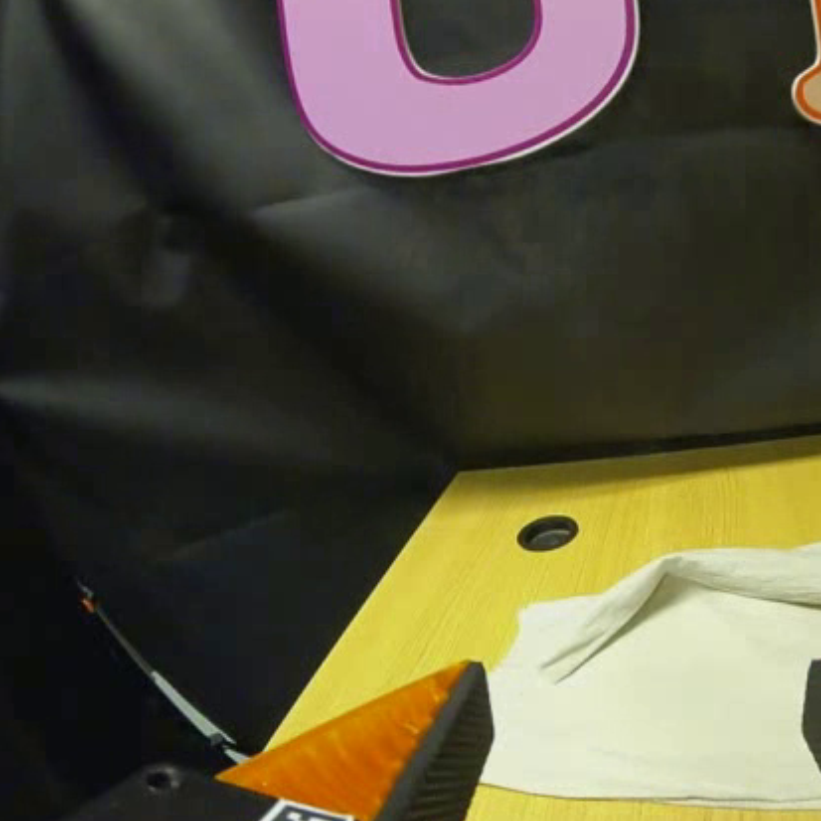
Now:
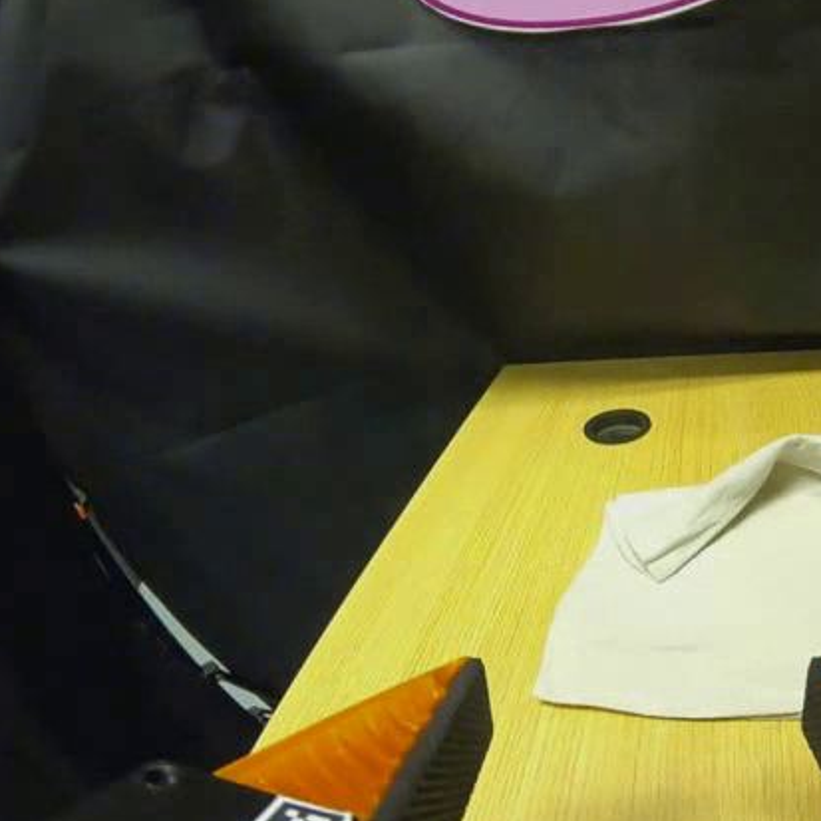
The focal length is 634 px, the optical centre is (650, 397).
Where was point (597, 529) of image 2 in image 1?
[513, 632]
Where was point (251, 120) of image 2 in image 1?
[195, 263]
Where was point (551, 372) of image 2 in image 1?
[499, 479]
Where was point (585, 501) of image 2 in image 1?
[510, 605]
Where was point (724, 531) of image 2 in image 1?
[611, 640]
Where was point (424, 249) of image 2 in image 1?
[364, 374]
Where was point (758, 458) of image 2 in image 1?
[642, 574]
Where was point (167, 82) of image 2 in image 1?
[116, 229]
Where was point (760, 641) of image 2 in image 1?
[650, 738]
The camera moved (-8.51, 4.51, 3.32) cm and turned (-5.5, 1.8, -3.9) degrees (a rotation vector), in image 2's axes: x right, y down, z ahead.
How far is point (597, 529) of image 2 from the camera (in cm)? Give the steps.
Same point in image 1: (513, 632)
Lens distortion: too large to triangulate
Estimated depth ~ 38.8 cm
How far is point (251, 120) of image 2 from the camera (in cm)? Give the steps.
Same point in image 1: (195, 263)
Lens distortion: too large to triangulate
Estimated depth ~ 37.4 cm
